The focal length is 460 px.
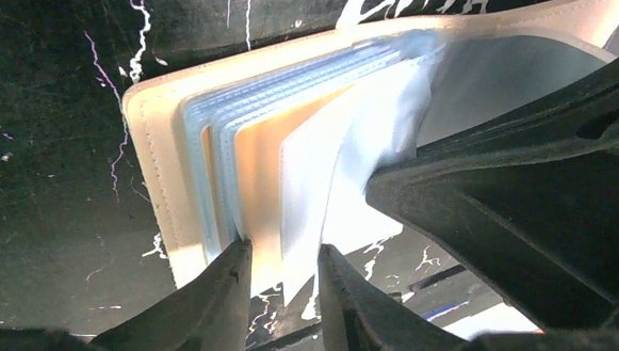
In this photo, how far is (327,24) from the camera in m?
0.115

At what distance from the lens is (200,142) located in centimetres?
11.4

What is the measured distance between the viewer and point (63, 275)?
140mm

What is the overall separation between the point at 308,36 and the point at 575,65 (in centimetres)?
9.0

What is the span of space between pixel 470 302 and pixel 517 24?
334mm

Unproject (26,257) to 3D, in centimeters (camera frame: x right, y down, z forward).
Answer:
(-8.1, 2.3, 12.7)

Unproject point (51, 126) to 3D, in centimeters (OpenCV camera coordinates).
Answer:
(-5.8, -1.1, 10.1)

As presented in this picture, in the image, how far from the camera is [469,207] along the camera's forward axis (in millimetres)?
138

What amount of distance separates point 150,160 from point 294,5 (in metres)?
0.051

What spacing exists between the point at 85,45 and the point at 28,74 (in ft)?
0.042

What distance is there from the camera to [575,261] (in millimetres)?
117

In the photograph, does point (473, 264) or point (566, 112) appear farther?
point (473, 264)

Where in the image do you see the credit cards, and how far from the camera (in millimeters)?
(259, 170), 126 millimeters

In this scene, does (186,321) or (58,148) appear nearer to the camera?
(186,321)

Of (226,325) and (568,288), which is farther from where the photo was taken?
(568,288)

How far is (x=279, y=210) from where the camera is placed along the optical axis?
0.144 meters

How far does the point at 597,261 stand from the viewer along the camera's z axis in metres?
0.114

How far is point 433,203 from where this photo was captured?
147 millimetres
